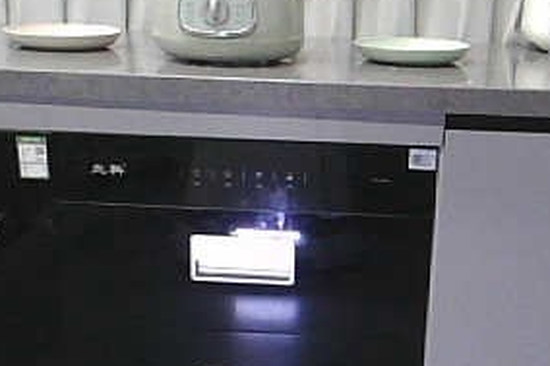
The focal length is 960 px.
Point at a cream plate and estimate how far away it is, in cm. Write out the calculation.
Position in the image: (28, 35)
Edges: (8, 36), (117, 36)
Size in the image = 117 - 8 = 109 px
Physical size ~ 17.4 cm
Depth = focal length * physical size / size in the image = 960 * 17.4 / 109 = 153.2 cm
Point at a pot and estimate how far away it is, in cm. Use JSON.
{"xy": [208, 16], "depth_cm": 143.6}
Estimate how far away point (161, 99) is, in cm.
140.1
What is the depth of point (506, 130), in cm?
139.3
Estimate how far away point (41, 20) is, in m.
1.992
